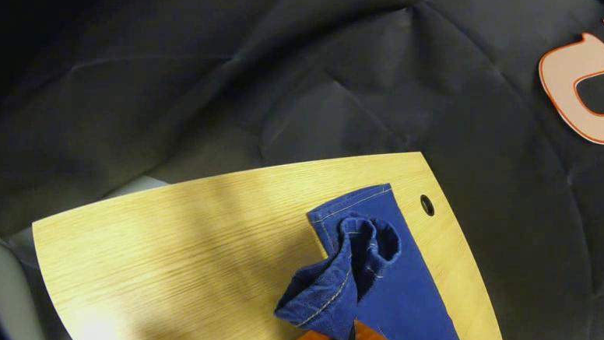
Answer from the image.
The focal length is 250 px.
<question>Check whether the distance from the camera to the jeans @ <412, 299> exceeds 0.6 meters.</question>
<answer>Nope</answer>
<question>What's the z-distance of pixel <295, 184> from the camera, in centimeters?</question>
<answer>About 34.1 centimeters</answer>
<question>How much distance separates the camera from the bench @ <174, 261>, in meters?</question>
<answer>About 0.196 meters</answer>
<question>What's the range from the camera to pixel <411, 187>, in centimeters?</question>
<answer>About 55.2 centimeters</answer>
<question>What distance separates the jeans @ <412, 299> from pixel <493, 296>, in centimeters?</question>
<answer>About 58.3 centimeters</answer>
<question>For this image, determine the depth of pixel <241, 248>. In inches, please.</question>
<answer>About 9.5 inches</answer>
